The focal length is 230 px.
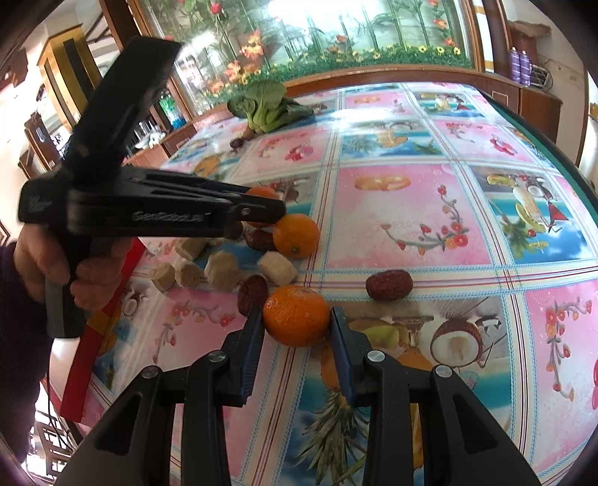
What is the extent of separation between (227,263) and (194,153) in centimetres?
41.6

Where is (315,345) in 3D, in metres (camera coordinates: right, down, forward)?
(0.011, 0.052, 0.122)

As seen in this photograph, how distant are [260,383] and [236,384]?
55 mm

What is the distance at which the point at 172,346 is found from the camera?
0.480 feet

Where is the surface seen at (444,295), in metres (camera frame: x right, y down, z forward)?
(0.087, 0.025, 0.113)

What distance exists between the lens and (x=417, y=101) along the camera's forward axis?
1.020ft

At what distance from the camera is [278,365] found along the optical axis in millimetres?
119

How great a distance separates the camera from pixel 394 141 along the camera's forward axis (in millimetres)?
237

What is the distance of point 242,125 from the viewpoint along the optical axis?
18.41 inches

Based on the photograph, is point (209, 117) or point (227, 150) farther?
point (209, 117)

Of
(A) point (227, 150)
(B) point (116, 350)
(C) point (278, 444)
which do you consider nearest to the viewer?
(C) point (278, 444)

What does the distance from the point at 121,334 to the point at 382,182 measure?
0.963 ft

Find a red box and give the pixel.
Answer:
(100,318)

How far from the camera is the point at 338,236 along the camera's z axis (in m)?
0.168

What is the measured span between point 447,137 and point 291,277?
0.861 feet

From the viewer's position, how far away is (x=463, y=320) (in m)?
0.100

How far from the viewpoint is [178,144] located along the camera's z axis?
121.3 centimetres

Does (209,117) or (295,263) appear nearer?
(295,263)
